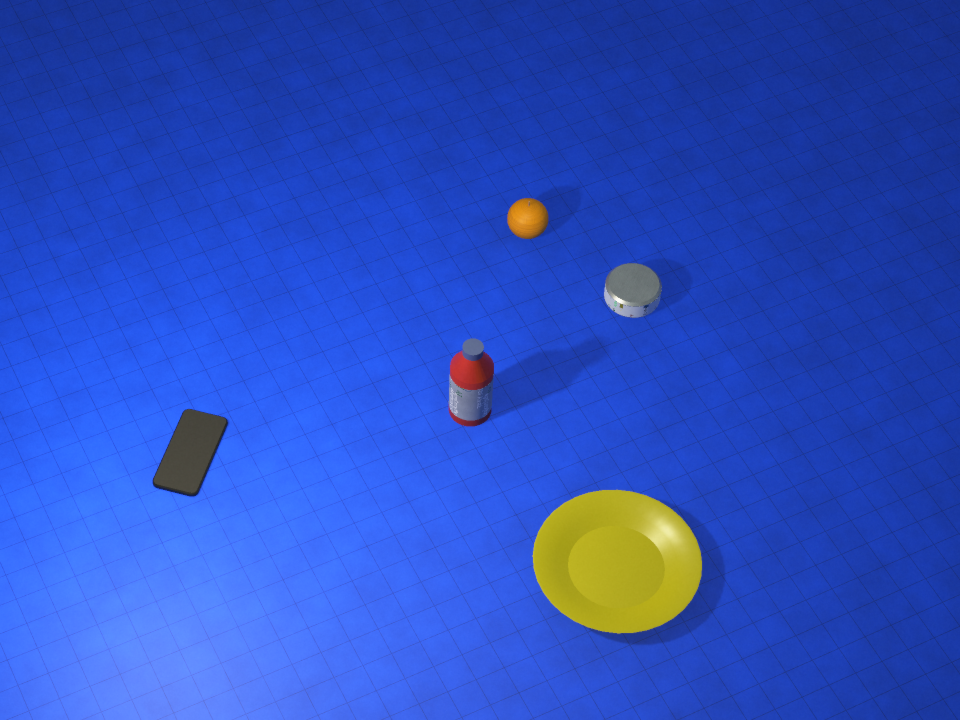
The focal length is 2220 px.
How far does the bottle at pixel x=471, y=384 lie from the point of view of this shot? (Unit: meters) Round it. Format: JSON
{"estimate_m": 3.1}
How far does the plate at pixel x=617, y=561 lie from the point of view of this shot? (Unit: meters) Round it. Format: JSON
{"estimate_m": 3.1}
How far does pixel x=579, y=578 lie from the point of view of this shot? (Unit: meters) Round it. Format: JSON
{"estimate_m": 3.1}
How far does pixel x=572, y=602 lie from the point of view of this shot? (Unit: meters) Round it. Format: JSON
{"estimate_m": 3.0}
